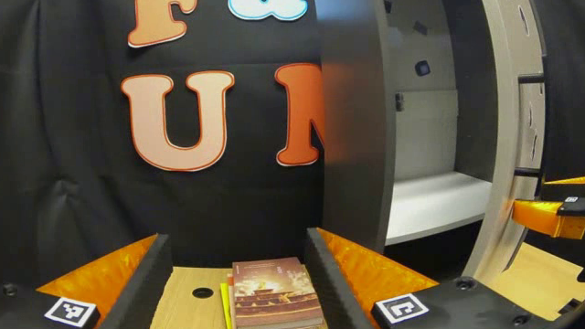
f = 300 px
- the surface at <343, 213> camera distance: 15.2 cm
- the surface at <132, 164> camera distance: 19.9 cm
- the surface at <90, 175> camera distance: 19.3 cm
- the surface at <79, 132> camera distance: 18.2 cm
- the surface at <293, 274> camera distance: 17.5 cm
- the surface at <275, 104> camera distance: 20.1 cm
